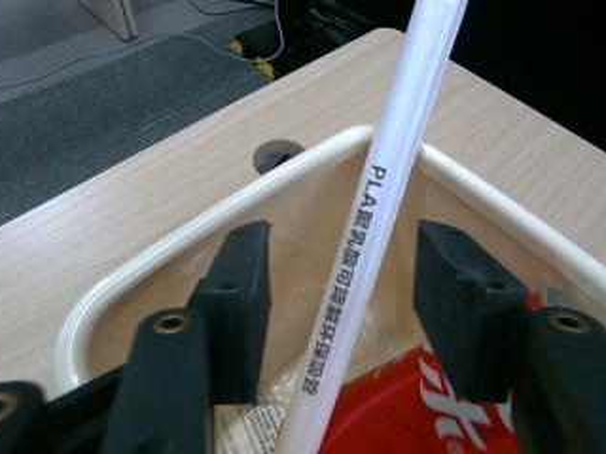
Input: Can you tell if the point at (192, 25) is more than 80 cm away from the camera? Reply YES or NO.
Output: YES
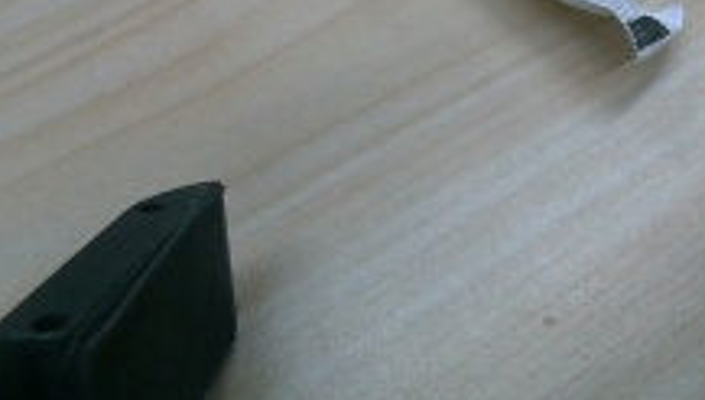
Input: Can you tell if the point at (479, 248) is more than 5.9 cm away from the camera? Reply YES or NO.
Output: YES
